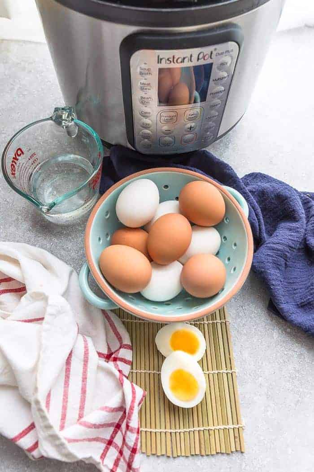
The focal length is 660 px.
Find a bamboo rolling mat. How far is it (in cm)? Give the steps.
Position in the image: (196, 420)
Edges: (163, 325), (206, 454)
Apparent span = sqrt((206 - 163)^2 + (454 - 325)^2) = 136 px
Physical span: about 14.7 cm
Distance from the camera = focal length * physical span / apparent span = 660 * 14.7 / 136 = 71.3 cm
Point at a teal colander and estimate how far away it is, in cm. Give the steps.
Position in the image: (184, 300)
Edges: (85, 262), (251, 238)
Apparent span = sqrt((251 - 85)^2 + (262 - 238)^2) = 168 px
Physical span: about 18.2 cm
Distance from the camera = focal length * physical span / apparent span = 660 * 18.2 / 168 = 71.5 cm
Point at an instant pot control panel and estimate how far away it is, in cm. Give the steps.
Position in the image: (177, 88)
Edges: (138, 149), (232, 25)
Apparent span = sqrt((232 - 138)^2 + (149 - 25)^2) = 156 px
Physical span: about 16.0 cm
Distance from the camera = focal length * physical span / apparent span = 660 * 16.0 / 156 = 67.7 cm
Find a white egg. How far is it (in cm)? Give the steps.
Position in the image: (182, 380)
Edges: (173, 351), (191, 407)
Apparent span = sqrt((191 - 173)^2 + (407 - 351)^2) = 59 px
Physical span: about 6.2 cm
Distance from the camera = focal length * physical span / apparent span = 660 * 6.2 / 59 = 69.4 cm
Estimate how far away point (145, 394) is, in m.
0.703
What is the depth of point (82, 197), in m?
0.804
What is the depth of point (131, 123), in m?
0.730
